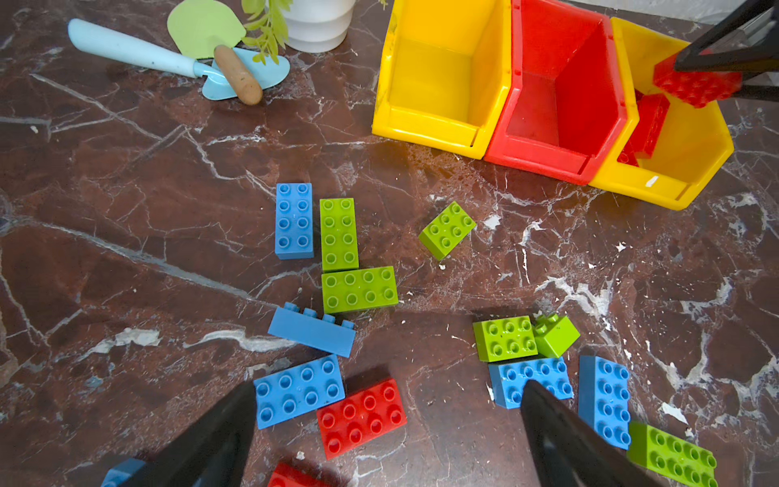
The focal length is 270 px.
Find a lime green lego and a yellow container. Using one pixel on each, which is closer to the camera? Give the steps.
Lime green lego: at (452, 224), depth ≈ 26.9 cm
Yellow container: at (444, 75), depth ≈ 34.8 cm
Depths: 26.9 < 34.8
Answer: lime green lego
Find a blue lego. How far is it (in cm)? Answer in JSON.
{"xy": [604, 396], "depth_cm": 24.2}
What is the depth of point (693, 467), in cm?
23.4
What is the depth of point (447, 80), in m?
0.34
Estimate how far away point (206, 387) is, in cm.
21.5
